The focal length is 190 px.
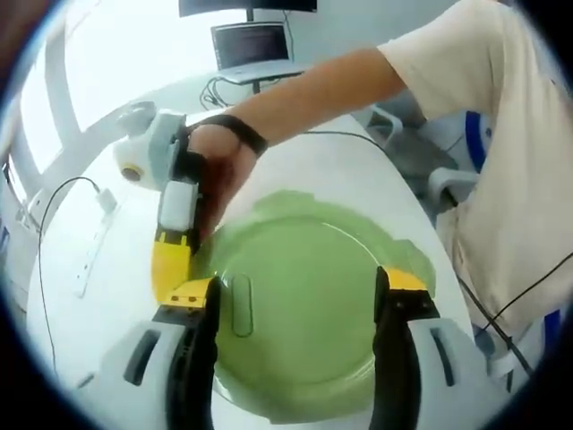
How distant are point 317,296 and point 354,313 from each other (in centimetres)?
2.9

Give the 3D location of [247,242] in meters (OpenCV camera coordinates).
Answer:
(-0.035, 0.027, 0.143)

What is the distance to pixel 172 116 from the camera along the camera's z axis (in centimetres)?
13.1

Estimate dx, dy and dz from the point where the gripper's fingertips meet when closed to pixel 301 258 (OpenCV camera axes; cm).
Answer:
(0.9, -1.3, 1.1)

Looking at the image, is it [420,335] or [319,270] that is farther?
[319,270]

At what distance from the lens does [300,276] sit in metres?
0.128

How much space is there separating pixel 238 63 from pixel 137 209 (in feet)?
2.355

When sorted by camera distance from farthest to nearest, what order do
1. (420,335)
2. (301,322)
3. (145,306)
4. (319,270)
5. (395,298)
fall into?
(145,306), (319,270), (301,322), (395,298), (420,335)

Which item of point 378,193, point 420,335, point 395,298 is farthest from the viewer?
point 378,193

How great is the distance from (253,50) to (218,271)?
2.947 ft

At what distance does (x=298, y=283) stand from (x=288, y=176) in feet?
0.688

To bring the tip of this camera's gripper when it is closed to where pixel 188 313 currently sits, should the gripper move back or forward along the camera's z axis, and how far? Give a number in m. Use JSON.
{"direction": "back", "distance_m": 0.054}

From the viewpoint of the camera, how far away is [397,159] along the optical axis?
71.4 centimetres

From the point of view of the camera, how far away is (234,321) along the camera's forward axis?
108mm

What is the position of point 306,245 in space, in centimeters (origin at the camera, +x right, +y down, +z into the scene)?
(1.1, 2.9, 14.1)

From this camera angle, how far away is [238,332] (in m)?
0.103

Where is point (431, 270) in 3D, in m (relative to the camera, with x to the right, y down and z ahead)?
(0.170, 0.077, 0.175)

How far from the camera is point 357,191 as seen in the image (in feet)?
0.911

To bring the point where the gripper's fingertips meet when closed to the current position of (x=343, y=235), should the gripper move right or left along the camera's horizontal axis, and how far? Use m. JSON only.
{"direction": "right", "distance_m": 0.043}

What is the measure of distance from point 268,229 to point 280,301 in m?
0.057

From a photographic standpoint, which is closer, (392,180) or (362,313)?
(362,313)

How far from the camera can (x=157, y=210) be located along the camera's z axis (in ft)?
0.872

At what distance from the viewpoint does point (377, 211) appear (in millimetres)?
247

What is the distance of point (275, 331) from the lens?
0.346 feet

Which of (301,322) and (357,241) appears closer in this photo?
(301,322)

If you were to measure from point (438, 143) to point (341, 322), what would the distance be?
1.206 m

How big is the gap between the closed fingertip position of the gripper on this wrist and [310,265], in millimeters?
19
